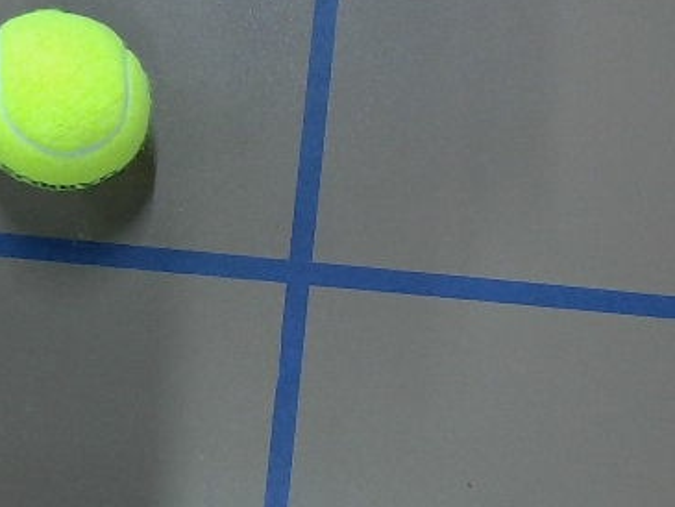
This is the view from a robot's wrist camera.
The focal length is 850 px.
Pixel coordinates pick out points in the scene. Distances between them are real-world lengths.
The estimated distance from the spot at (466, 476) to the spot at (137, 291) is 16.2cm.
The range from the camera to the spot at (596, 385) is 37.4cm.
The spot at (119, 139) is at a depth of 31.5cm.
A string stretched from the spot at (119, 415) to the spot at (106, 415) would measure 0.5cm.
